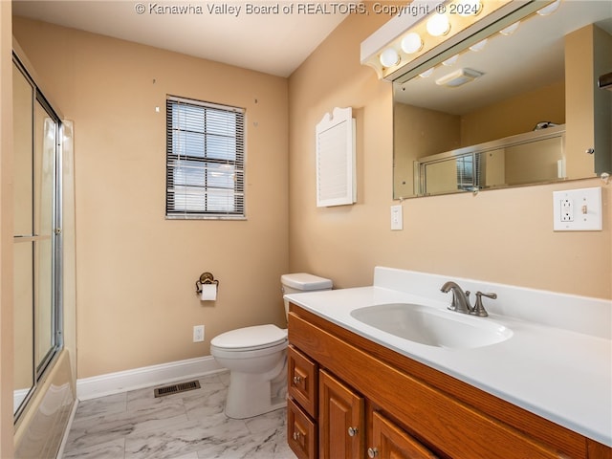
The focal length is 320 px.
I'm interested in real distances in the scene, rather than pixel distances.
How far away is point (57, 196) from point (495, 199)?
239cm

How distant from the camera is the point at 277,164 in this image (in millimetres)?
2729

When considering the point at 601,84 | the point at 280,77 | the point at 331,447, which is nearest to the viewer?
the point at 601,84

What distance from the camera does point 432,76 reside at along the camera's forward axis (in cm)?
141

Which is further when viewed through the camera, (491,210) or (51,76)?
(51,76)

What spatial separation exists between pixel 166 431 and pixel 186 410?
21cm

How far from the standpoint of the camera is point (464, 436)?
0.66 meters

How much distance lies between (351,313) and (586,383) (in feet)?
2.25

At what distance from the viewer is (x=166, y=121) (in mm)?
2346

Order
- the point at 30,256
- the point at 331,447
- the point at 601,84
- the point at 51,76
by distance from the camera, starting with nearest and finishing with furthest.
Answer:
the point at 601,84, the point at 331,447, the point at 30,256, the point at 51,76

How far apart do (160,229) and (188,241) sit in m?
0.22

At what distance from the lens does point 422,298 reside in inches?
54.7

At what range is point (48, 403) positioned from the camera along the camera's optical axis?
1475mm

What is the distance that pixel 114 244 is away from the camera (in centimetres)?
218

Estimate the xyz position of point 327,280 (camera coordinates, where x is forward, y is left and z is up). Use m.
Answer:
(2.06, -0.14, -0.33)

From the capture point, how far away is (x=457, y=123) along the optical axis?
1314 mm

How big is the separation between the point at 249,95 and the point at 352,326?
7.30 ft

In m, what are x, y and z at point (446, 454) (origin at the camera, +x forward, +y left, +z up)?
(0.71, -0.31, -0.50)

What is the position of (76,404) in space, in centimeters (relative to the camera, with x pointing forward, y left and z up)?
(201, 145, -111)

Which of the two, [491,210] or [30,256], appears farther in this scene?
[30,256]

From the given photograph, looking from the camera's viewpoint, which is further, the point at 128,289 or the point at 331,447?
the point at 128,289

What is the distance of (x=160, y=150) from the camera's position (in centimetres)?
232

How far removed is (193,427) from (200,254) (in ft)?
3.75
